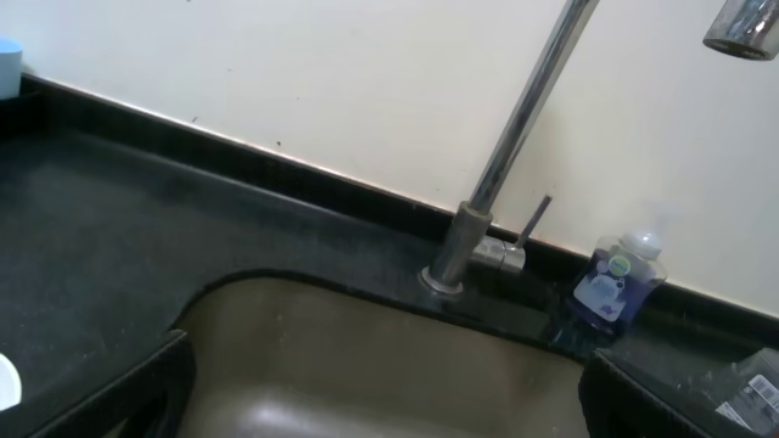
(1) Looking at this frame, how far are the fingertips from the faucet (centimetres)? Format: JSON
Solution: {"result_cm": 26.6}
(2) Looking at this frame, how far are the fingertips from the steel sink basin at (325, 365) (centimetres)? Format: JSON
Solution: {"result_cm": 33.3}
(3) Looking at this frame, how far are the fingertips from the soap bottle (centimetres)? Format: JSON
Solution: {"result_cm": 42.8}
